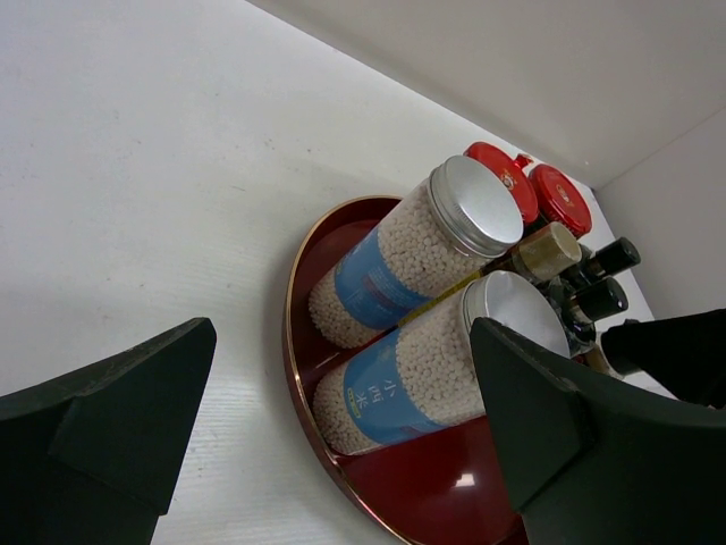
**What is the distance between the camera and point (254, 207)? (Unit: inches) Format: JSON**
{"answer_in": 13.6}

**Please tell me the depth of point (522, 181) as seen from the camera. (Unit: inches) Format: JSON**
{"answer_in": 12.0}

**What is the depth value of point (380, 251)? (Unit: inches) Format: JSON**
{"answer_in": 10.1}

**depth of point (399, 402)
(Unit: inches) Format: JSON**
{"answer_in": 8.8}

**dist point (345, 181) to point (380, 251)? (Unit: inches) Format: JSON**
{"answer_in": 7.4}

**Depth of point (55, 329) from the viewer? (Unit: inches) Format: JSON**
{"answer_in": 9.0}

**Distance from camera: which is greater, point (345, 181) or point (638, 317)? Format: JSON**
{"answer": "point (638, 317)"}

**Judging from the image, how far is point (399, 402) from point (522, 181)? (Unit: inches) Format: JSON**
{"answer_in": 7.1}

